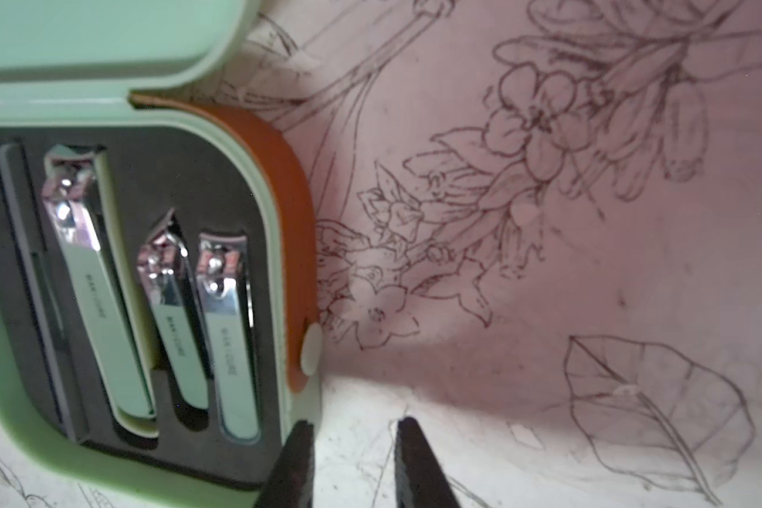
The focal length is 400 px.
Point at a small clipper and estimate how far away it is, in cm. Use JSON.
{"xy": [220, 273], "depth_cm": 9.2}
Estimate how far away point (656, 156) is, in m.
0.078
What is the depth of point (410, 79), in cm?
8.6
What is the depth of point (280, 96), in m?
0.094
